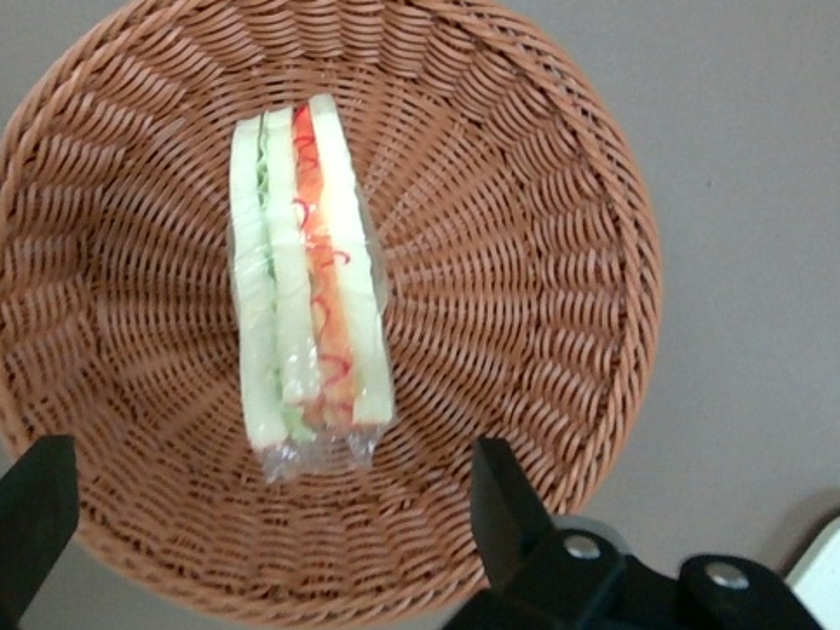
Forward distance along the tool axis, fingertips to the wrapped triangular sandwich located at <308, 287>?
Approx. 7.0 centimetres.

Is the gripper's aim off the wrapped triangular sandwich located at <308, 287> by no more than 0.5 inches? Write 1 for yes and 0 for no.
0

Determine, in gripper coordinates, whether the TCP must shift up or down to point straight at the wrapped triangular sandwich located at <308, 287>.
Up.

